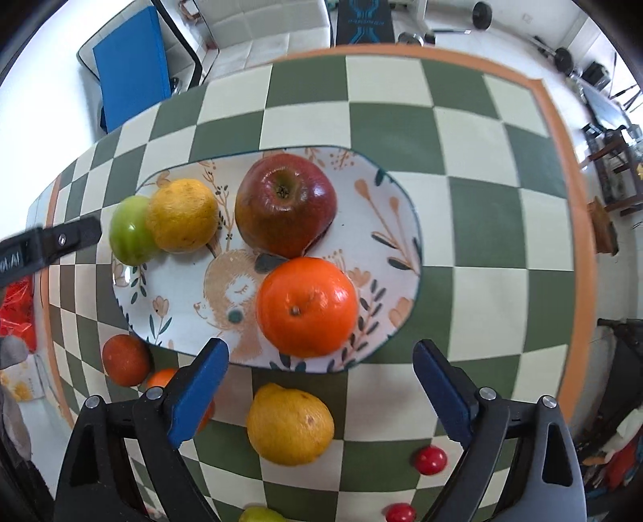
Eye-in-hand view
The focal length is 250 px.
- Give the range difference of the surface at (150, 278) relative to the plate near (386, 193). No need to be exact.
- 4 cm
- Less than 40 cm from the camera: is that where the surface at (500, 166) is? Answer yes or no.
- yes
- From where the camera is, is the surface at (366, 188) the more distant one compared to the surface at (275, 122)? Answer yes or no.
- no
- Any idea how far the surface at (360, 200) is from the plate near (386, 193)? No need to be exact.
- 2 cm
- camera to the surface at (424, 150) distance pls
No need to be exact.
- 17 cm
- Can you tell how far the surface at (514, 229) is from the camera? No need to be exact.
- 16 cm
